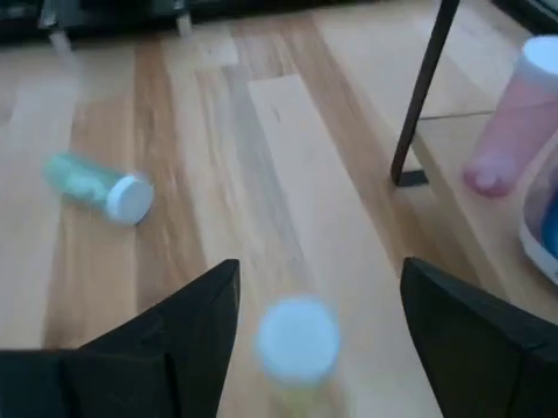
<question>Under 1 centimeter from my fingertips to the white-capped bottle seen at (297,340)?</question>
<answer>No</answer>
